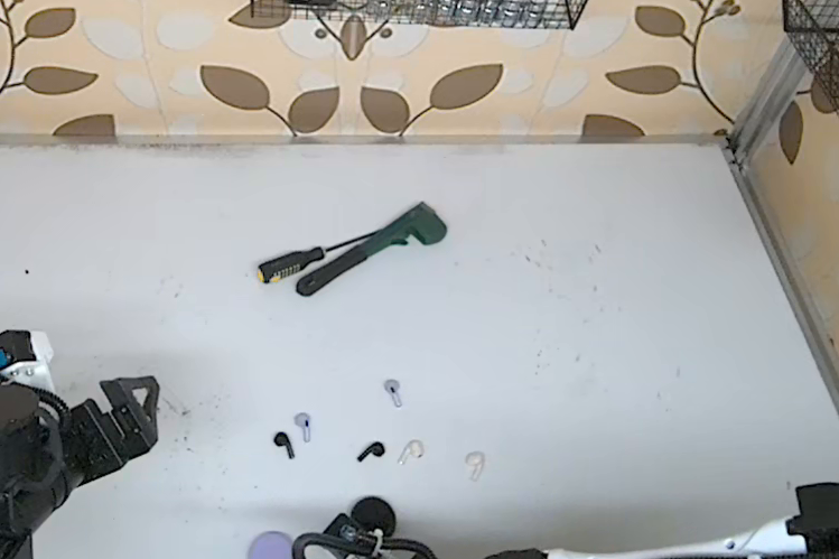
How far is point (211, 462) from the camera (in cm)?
92.1
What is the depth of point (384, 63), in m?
1.148
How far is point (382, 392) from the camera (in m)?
0.969
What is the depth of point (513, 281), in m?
1.076
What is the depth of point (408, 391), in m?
0.969
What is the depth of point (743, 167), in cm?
125.6
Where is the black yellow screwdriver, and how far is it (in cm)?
(269, 272), 105.1 cm
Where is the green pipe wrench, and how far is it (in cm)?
(422, 224), 110.9 cm
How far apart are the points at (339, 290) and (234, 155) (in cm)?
28.3
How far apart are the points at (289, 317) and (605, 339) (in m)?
0.396
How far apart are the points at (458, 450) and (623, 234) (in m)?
0.404
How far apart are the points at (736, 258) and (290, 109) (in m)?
0.644
